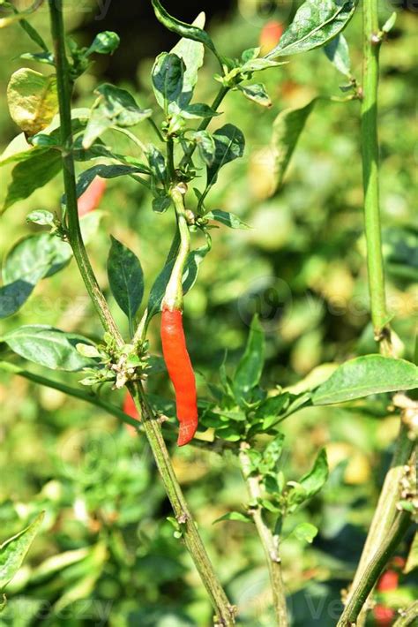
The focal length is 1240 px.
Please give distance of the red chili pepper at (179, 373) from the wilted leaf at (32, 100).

102 millimeters

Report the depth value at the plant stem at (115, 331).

402 millimeters

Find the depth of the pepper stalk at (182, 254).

386 millimeters

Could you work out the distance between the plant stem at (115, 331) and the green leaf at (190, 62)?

93 millimeters

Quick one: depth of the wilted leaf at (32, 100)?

409 millimeters

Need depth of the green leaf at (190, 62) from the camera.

412 millimeters

